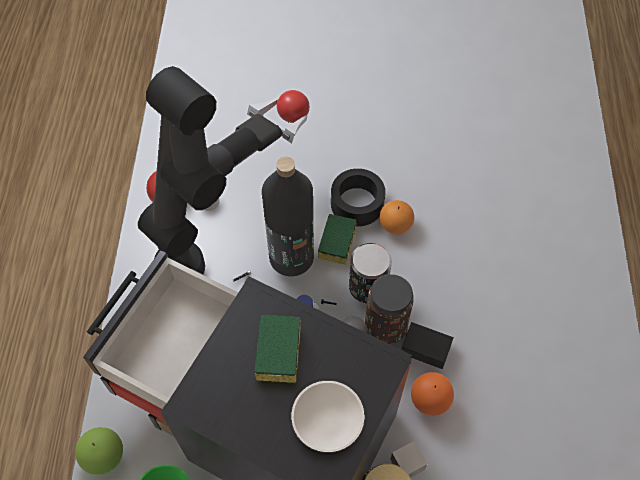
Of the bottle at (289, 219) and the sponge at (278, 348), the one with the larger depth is the bottle.
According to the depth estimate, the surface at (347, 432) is 1.1 meters from the camera.
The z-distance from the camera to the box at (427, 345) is 1.4 meters.
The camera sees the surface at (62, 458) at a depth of 2.0 meters.
